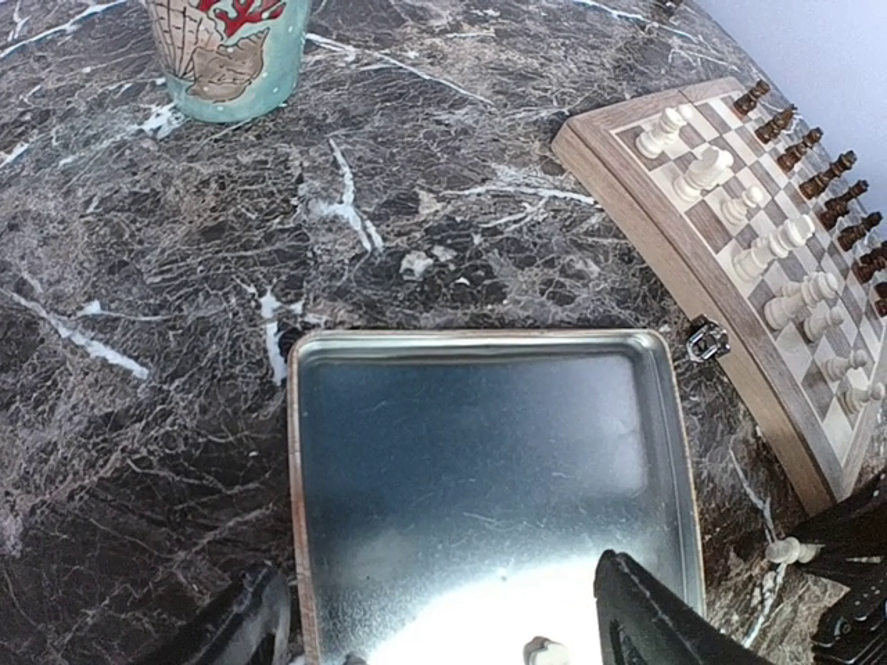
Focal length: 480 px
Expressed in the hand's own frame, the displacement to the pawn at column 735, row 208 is 18.3 cm right, 5.8 cm up and 19.3 cm forward.
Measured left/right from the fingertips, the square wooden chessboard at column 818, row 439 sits 22.0 cm right.
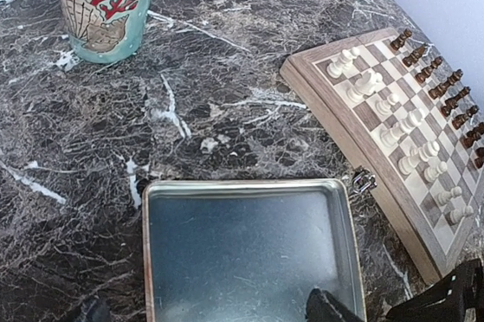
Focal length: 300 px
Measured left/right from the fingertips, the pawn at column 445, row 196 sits 25.9 cm right.
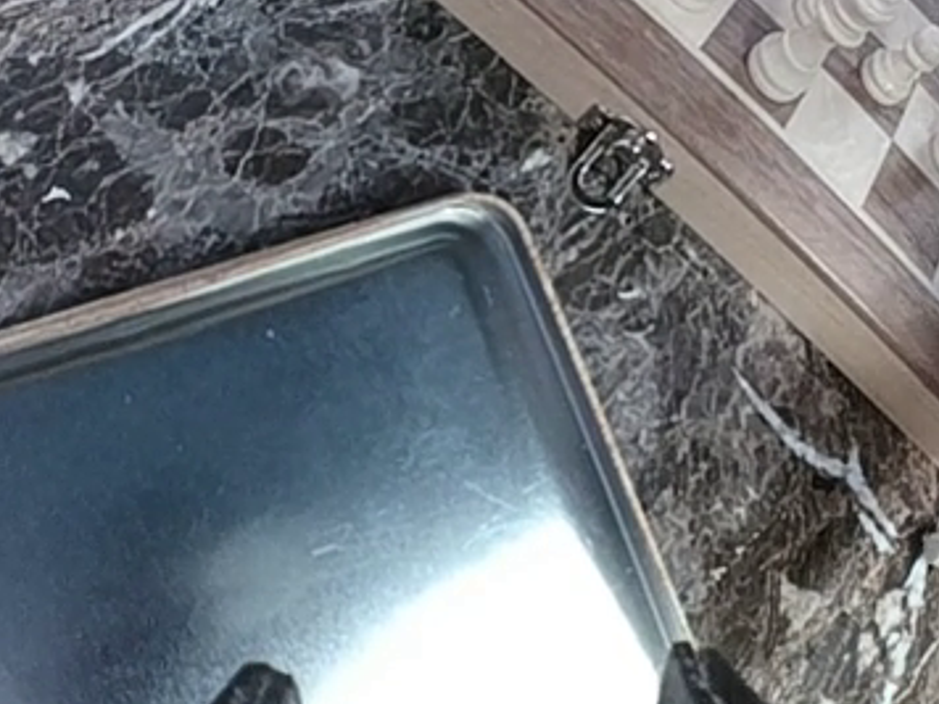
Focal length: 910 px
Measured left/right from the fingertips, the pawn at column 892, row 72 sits 11.9 cm right.
